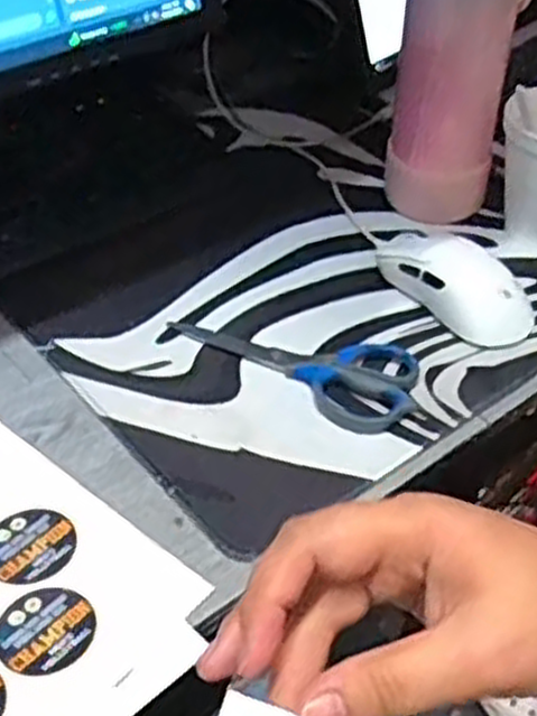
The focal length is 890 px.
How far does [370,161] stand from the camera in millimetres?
737

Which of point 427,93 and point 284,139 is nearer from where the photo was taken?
point 427,93

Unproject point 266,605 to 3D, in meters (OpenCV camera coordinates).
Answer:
(0.000, 0.074, 0.265)

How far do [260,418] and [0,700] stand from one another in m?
0.20

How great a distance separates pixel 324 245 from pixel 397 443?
0.628ft

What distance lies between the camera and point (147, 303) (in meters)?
0.61

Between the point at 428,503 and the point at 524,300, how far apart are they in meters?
0.34

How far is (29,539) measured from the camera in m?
0.47

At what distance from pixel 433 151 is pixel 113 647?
16.21 inches

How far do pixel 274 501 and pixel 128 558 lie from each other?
0.270 feet

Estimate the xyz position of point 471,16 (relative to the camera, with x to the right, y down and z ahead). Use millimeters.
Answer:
(131, -219, 577)

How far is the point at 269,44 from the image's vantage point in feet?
2.56

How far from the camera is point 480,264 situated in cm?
58.8

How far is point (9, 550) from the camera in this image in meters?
0.46

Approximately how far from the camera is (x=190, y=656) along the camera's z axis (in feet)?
1.35

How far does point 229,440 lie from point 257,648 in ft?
0.83

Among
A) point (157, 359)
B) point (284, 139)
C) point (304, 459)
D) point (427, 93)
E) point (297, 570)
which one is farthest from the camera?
point (284, 139)

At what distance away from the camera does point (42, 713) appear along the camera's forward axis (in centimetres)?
39.6

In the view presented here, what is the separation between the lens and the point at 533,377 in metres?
0.56

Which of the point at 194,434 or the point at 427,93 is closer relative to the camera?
the point at 194,434

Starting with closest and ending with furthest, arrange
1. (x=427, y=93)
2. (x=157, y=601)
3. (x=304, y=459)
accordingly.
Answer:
(x=157, y=601)
(x=304, y=459)
(x=427, y=93)

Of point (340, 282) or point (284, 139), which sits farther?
point (284, 139)

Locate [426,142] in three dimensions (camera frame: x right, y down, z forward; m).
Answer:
(0.115, -0.154, 0.643)
